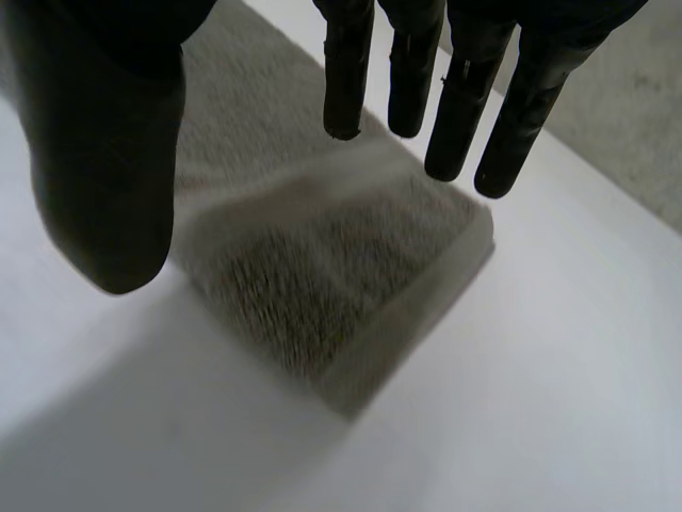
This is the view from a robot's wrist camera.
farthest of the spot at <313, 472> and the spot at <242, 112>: spot at <242, 112>
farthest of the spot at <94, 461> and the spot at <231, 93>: spot at <231, 93>
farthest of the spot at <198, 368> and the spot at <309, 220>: spot at <309, 220>
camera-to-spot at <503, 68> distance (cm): 57.1
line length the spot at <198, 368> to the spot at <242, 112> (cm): 20.2
